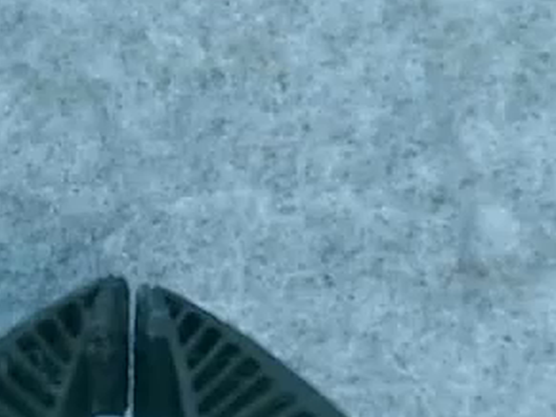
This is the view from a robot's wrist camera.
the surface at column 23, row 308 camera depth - 0.145 m
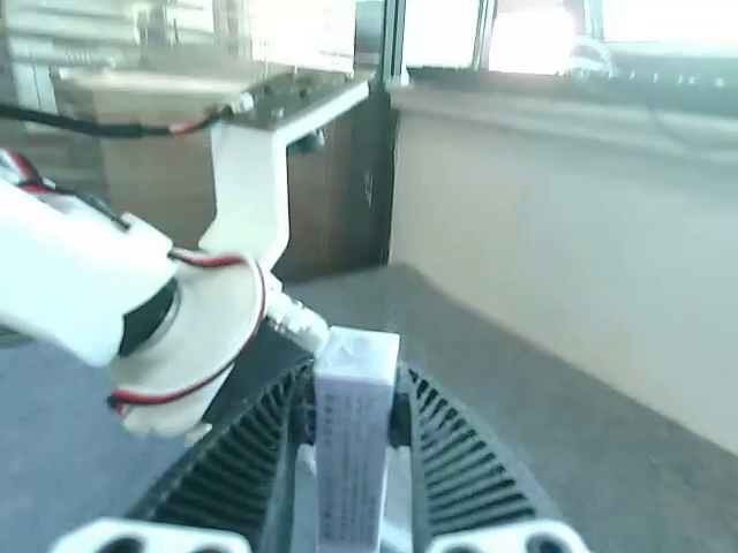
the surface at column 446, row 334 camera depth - 0.653 m
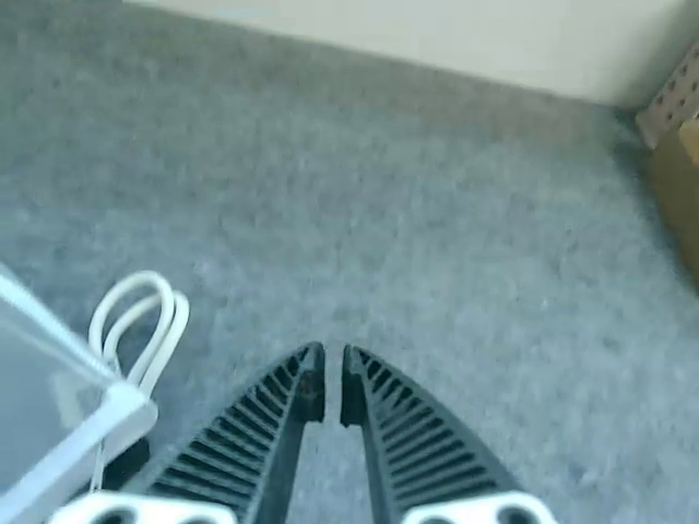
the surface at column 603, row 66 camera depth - 0.502 m
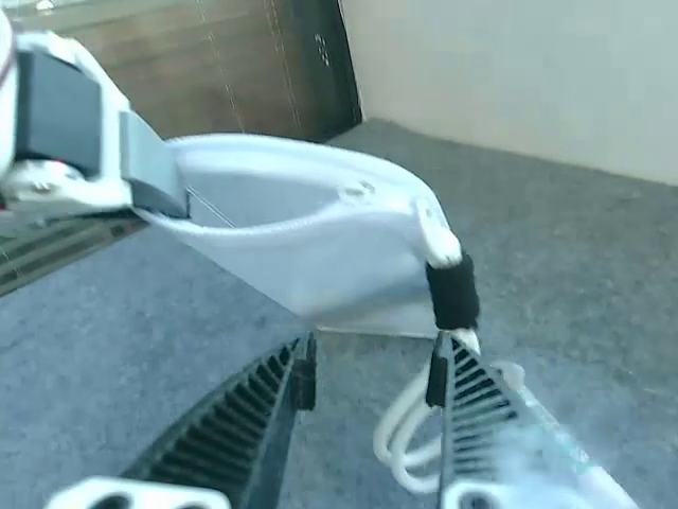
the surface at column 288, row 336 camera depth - 0.378 m
